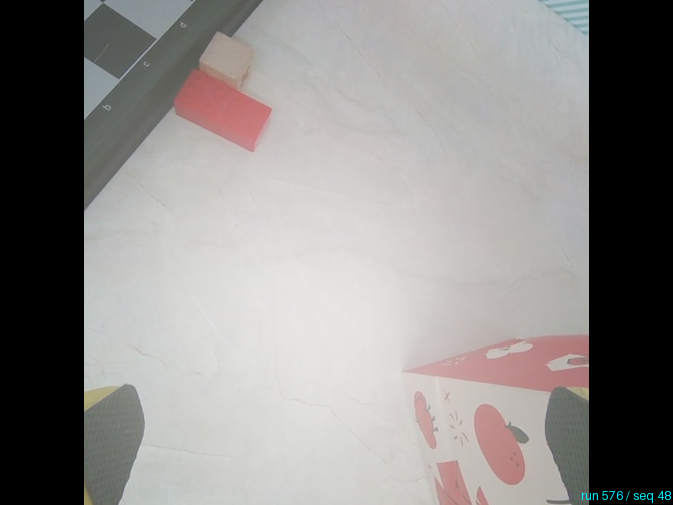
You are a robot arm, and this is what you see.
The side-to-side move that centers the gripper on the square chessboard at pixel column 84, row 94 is 6.3 inches to the left.
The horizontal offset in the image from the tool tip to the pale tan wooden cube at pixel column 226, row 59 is 3.3 inches to the left.
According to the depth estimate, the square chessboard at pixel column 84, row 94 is 10.0 inches from the camera.
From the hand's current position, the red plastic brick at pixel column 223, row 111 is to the left.
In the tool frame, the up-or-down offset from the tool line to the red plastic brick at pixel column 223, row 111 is 1.4 inches up.
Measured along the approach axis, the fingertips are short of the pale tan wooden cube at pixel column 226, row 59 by 10.3 inches.
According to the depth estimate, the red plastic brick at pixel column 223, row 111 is 11.8 inches from the camera.
